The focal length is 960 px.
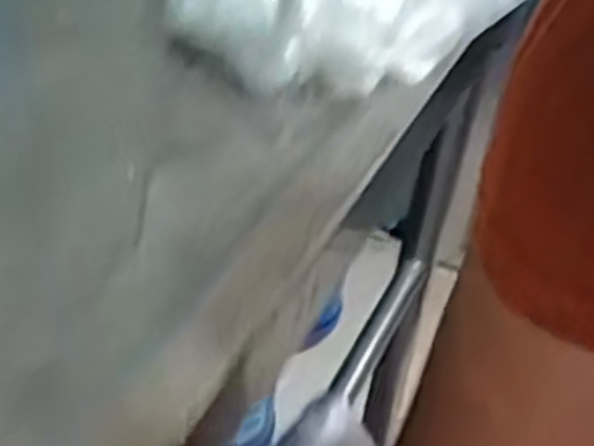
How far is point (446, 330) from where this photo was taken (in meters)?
0.38

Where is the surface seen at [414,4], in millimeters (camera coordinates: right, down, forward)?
(61, -115, 508)

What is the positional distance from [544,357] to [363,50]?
0.22 m

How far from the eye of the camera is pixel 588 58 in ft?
0.85

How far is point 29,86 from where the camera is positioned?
692 millimetres

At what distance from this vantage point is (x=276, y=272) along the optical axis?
369 millimetres

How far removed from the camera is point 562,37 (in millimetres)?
267

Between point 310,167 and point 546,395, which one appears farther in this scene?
point 310,167

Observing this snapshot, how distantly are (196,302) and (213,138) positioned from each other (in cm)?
13.2

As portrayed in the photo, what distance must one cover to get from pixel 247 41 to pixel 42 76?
25.0cm

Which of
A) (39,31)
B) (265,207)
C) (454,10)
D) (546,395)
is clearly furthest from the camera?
(39,31)

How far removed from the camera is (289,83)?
0.50m

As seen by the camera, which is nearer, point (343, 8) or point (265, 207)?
point (265, 207)

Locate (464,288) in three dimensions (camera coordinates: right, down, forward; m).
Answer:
(0.064, 0.025, 0.368)

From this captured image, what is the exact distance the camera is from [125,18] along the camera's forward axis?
0.71 metres

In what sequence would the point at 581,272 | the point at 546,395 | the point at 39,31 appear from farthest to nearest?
the point at 39,31 > the point at 546,395 > the point at 581,272

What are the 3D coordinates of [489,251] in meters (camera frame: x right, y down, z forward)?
(0.062, 0.009, 0.312)

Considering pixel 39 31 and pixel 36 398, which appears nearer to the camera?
pixel 36 398

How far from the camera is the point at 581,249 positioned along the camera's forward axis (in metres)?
0.28

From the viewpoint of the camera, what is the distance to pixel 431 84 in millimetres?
537

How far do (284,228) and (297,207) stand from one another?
1.9cm

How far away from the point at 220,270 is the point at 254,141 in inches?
4.39

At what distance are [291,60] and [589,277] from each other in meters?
0.25
